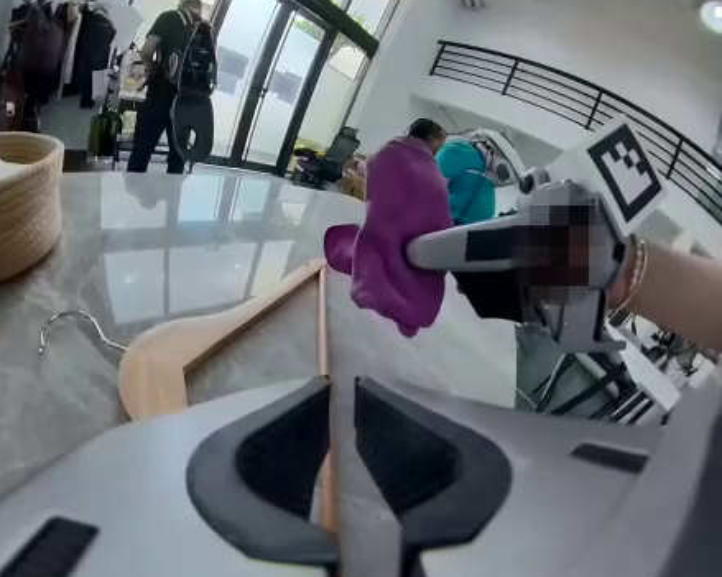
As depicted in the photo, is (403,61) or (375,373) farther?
(403,61)

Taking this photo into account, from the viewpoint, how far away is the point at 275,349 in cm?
21.5

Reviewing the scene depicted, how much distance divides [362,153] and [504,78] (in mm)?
3026

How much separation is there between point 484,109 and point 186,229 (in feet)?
16.606

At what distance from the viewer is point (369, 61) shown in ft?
10.596

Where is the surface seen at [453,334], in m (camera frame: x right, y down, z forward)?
(0.143, 0.073, 0.380)

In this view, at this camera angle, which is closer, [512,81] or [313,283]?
[313,283]

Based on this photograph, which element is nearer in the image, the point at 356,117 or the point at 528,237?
the point at 528,237

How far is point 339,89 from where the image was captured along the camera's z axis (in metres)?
3.286

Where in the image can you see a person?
(178, 66)

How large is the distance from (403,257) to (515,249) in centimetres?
7.6

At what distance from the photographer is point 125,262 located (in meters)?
0.192

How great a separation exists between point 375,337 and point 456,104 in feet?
16.862

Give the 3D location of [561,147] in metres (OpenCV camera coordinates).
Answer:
(3.307, -2.147, 3.044)

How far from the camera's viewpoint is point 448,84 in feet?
12.085

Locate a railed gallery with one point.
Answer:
(589, 109)

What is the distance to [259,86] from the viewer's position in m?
2.467

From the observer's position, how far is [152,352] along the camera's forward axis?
0.463 feet

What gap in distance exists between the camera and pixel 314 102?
317.1 cm
